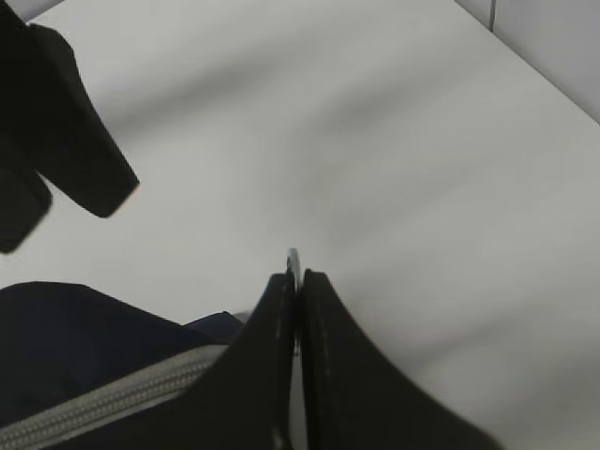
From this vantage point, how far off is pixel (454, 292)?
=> 29.1 cm
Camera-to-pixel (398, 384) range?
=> 7.1 cm
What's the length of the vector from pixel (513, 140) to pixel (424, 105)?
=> 7.5 cm
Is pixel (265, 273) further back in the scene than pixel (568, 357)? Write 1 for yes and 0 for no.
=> 1
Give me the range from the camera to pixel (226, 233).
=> 36.7 cm
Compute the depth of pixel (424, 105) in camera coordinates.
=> 37.6 cm
